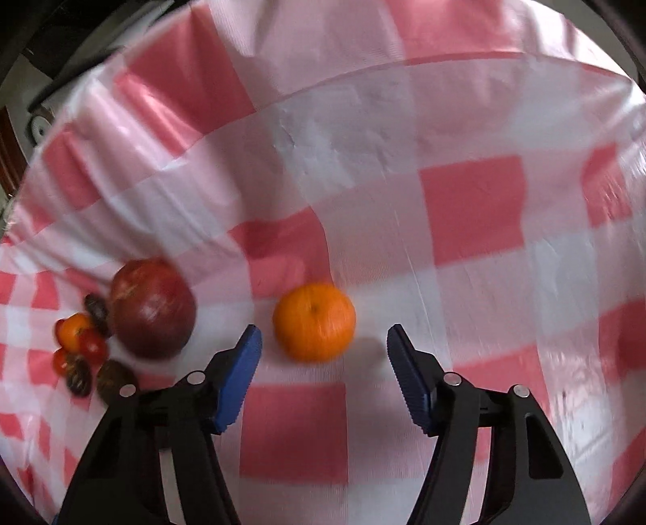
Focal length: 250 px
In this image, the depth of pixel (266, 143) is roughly 9 centimeters.
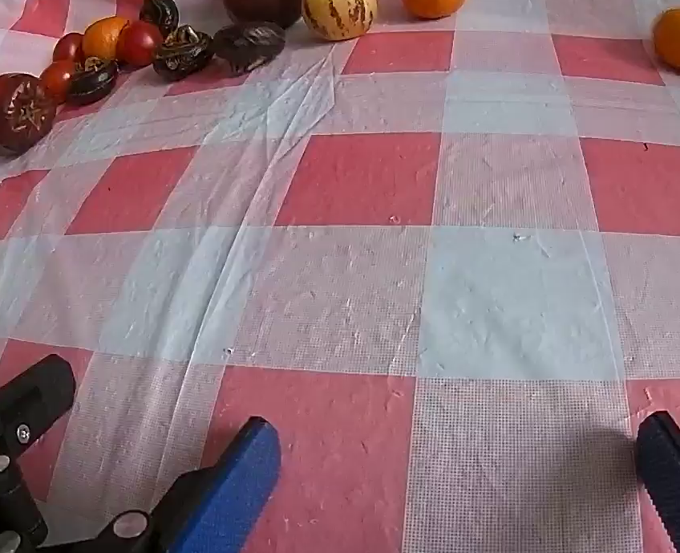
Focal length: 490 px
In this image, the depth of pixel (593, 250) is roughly 14 centimeters.
